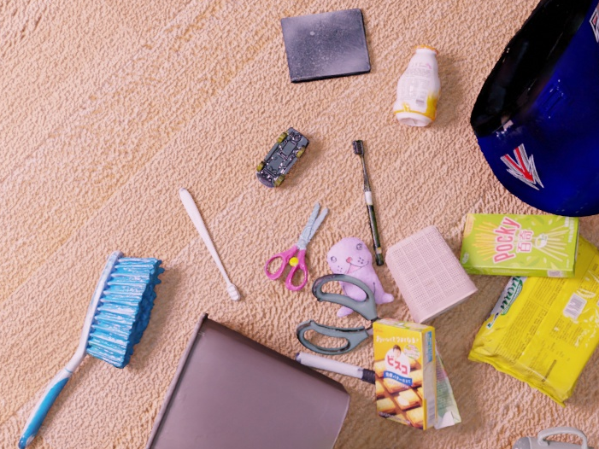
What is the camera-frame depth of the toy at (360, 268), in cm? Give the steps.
Edges: (356, 237), (377, 303)
Real size parallel to the image plane ≈ 9.8 cm
Size in pixels = √((377 - 356)² + (303 - 237)²) = 69 px
Focal length ≈ 780 px
Depth = focal length · real size / size in pixels = 780 · 9.8 / 69 = 110.8 cm
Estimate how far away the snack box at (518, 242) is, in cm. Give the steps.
Edges: (461, 243), (576, 246)
Real size parallel to the image plane ≈ 15.9 cm
Size in pixels = √((576 - 461)² + (246 - 243)²) = 115 px
Depth = focal length · real size / size in pixels = 780 · 15.9 / 115 = 107.8 cm
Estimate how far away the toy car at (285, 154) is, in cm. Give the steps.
Edges: (300, 133), (262, 184)
Real size parallel to the image plane ≈ 9.0 cm
Size in pixels = √((300 - 262)² + (184 - 133)²) = 64 px
Depth = focal length · real size / size in pixels = 780 · 9.0 / 64 = 109.7 cm
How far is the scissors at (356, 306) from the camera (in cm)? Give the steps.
Edges: (296, 329), (371, 328)
Real size parallel to the image plane ≈ 10.5 cm
Size in pixels = √((371 - 296)² + (329 - 328)²) = 75 px
Depth = focal length · real size / size in pixels = 780 · 10.5 / 75 = 109.2 cm
